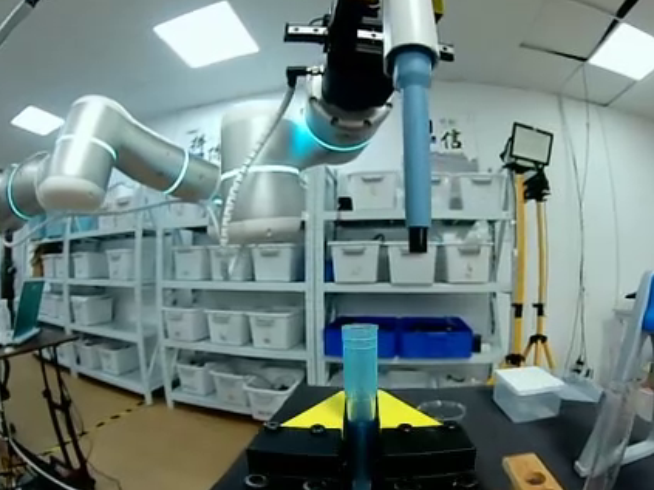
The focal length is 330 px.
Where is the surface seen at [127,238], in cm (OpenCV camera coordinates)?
(-195.3, -10.5, 276.2)

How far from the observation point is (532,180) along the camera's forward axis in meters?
1.734

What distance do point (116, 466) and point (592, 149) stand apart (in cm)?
413.2

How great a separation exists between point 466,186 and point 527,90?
145.1 centimetres

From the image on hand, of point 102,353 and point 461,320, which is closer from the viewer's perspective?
point 461,320

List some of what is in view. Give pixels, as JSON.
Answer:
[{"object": "clear glass test tube", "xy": [603, 433]}]

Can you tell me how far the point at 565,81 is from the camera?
1.947 metres

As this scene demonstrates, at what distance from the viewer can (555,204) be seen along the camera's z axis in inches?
82.96

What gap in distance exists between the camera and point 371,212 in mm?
1849

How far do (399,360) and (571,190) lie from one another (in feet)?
6.445

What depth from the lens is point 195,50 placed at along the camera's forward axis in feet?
6.451

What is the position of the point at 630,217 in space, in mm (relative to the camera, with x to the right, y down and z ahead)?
(2629, -336, 1938)

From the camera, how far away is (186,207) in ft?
7.100

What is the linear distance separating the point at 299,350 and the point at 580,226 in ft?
7.707

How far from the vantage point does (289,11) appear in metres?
1.700

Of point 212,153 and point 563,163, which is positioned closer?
point 563,163

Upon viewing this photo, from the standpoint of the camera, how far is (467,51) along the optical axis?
1.947m

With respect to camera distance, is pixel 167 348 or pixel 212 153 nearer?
pixel 167 348
